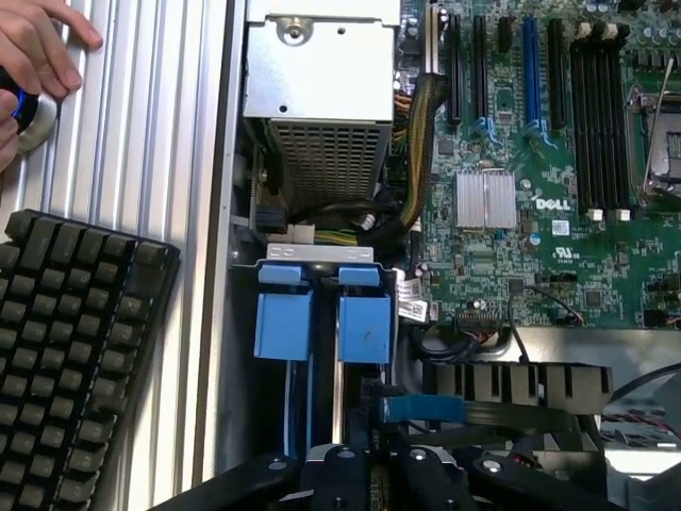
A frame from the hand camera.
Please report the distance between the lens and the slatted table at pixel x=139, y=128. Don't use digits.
thirty-five centimetres

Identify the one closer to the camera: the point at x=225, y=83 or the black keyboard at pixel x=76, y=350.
the point at x=225, y=83

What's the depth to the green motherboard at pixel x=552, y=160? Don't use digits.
thirty-two centimetres

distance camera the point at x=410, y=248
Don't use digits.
twenty-six centimetres

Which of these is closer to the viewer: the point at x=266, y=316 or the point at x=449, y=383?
the point at x=266, y=316

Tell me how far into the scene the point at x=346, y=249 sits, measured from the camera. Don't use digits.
seventeen centimetres

